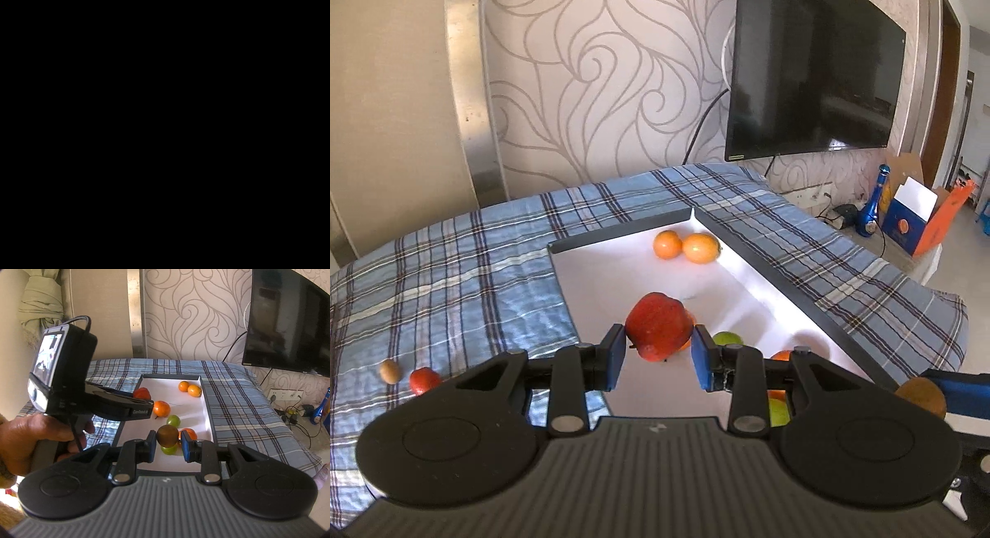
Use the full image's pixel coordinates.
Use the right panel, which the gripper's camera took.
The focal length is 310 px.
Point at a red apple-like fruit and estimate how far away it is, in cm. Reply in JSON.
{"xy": [657, 327], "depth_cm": 14.0}
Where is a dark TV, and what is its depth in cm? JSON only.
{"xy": [813, 74], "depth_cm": 59.6}
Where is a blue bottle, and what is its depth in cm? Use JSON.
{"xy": [873, 206], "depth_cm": 100.7}
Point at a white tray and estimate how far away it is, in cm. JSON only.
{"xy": [599, 273], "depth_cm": 31.2}
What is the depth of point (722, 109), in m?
0.65
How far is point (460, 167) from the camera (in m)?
0.41
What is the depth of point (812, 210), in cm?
104.9
